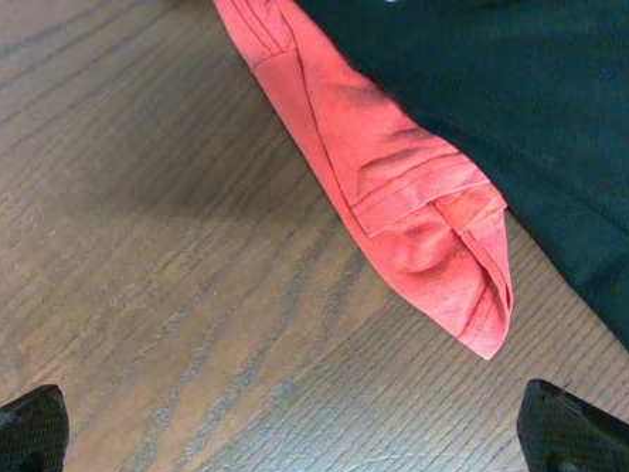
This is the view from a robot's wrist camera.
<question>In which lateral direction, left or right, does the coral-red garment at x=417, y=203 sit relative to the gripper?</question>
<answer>right</answer>
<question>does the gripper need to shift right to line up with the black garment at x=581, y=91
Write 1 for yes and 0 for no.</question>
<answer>1</answer>
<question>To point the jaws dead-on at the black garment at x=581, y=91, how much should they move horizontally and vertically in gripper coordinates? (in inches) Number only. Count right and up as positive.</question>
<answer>[5.7, 2.0]</answer>
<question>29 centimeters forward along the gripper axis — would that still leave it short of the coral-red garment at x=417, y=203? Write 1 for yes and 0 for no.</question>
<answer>0</answer>
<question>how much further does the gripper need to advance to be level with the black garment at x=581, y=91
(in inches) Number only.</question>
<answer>6.6</answer>
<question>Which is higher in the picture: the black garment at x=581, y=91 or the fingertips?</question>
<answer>the black garment at x=581, y=91</answer>
